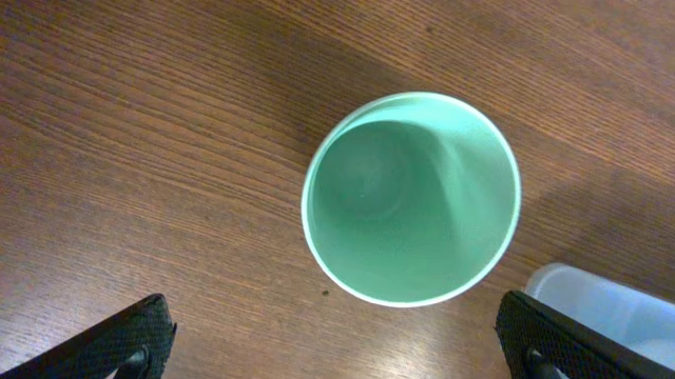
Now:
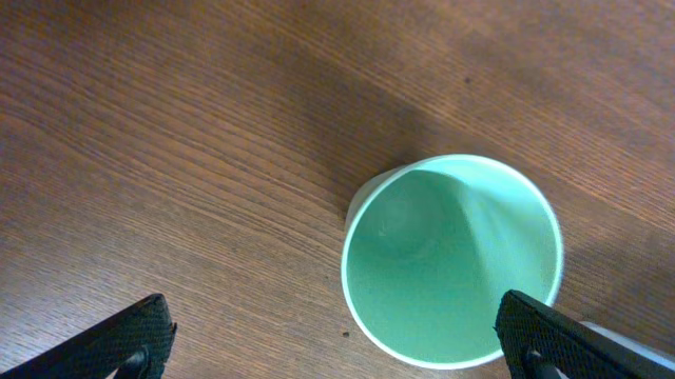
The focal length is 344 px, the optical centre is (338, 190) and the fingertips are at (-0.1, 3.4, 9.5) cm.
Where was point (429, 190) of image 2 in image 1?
[397, 144]
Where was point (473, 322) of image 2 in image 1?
[446, 265]
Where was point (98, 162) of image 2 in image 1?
[54, 138]
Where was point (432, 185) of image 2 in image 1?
[400, 139]
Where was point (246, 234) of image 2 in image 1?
[217, 201]
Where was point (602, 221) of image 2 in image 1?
[569, 164]
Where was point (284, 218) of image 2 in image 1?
[253, 182]
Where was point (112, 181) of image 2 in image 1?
[71, 156]
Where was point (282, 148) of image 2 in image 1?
[245, 111]
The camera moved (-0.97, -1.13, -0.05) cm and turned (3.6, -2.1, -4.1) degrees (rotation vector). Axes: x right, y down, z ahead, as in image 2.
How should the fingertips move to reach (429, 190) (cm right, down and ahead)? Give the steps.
Match in image 1: (397, 144)
Lens distortion: small
Corrected for the turn = (397, 144) rotated by (-3.6, 2.1, 4.1) degrees = (412, 170)
Disparity in y = 170 - 190 = -20 px
Pixels from centre = 170 - 190 = -20 px
Depth = (focal length × move down - pixels from centre × move ahead) / disparity = (344 × (-1.13) - (-20) × (-0.05)) / (-20) = (-388.72 - 1) / (-20) = -389.72 / (-20) = 19.5 cm
Right of the camera = (x - centre x) × depth / focal length = (429 - 338) × 19.5 / 344 = 5.2 cm
Down from the camera = (y - centre y) × depth / focal length = (190 - 190) × 19.5 / 344 = 0.0 cm
Offset = (right, down, depth) - fingertips = (5.2, 0.0, 19.5) - (-0.1, 3.4, 9.5) = (5.3, -3.4, 10.0) cm
Is that point where the fingertips would close? no
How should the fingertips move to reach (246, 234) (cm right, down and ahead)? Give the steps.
Match in image 1: (217, 201)
Lens distortion: small
Corrected for the turn = (217, 201) rotated by (-3.6, 2.1, 4.1) degrees = (229, 214)
Disparity in y = 214 - 234 = -20 px
Pixels from centre = 214 - 190 = 24 px
Depth = (focal length × move down - pixels from centre × move ahead) / disparity = (344 × (-1.13) - 24 × (-0.05)) / (-20) = (-388.72 - (-1.2)) / (-20) = -387.52 / (-20) = 19.4 cm
Right of the camera = (x - centre x) × depth / focal length = (246 - 338) × 19.4 / 344 = -5.2 cm
Down from the camera = (y - centre y) × depth / focal length = (234 - 190) × 19.4 / 344 = 2.5 cm
Offset = (right, down, depth) - fingertips = (-5.2, 2.5, 19.4) - (-0.1, 3.4, 9.5) = (-5.1, -0.9, 9.9) cm
Is that point where the fingertips would close? no
